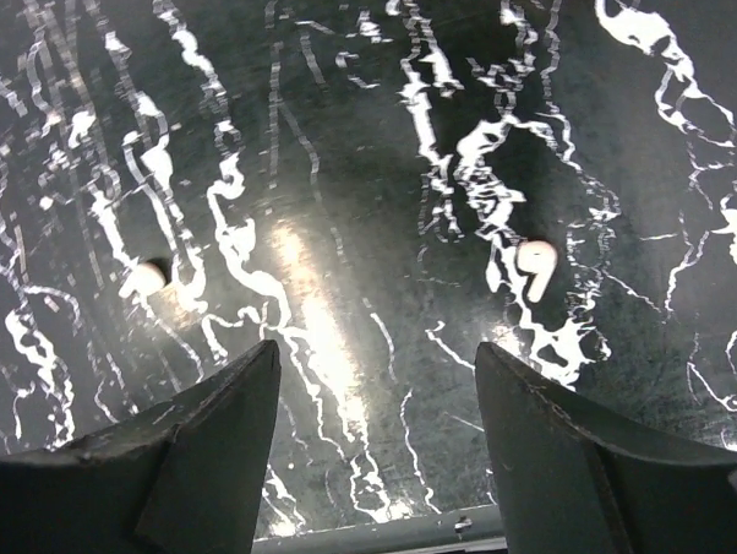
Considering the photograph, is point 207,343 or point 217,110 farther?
point 207,343

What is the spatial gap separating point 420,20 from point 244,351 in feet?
0.664

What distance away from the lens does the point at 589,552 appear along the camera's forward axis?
6.7 cm

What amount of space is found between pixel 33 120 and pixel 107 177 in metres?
0.051

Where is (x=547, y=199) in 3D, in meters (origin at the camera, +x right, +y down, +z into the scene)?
(0.088, -0.038, 0.234)

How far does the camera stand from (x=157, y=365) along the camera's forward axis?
304 millimetres

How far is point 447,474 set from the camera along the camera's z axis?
28.8cm

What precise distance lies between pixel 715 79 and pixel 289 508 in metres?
0.336

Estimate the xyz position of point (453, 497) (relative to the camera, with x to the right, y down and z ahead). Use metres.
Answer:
(0.053, 0.136, 0.291)

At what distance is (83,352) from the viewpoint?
31.2 centimetres

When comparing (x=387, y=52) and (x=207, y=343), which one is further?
(x=207, y=343)

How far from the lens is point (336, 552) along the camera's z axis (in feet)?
1.066

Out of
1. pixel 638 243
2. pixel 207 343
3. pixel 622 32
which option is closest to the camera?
pixel 622 32

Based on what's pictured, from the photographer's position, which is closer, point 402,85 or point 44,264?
point 402,85

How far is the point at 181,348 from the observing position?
0.297m

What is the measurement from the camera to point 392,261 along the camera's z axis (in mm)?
257

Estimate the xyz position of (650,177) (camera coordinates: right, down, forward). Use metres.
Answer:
(0.133, -0.047, 0.222)

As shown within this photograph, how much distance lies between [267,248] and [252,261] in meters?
0.012

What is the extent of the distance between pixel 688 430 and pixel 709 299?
7.5cm

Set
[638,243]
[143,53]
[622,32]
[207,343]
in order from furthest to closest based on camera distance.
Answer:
[207,343] → [143,53] → [638,243] → [622,32]

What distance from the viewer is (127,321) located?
0.299m

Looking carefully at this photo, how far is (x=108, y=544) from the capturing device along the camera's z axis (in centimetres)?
6.1

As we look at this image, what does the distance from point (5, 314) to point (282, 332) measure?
0.625 feet
